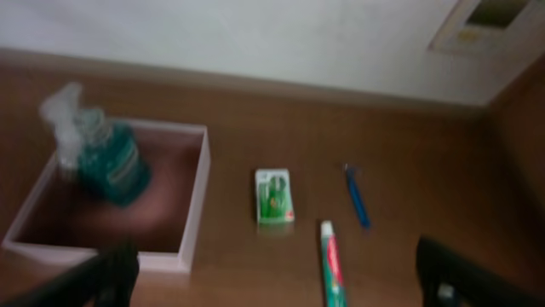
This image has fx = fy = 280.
(1) gap between jaw tips and the green soap pack, in m? Round it.
Solution: Roughly 0.35 m.
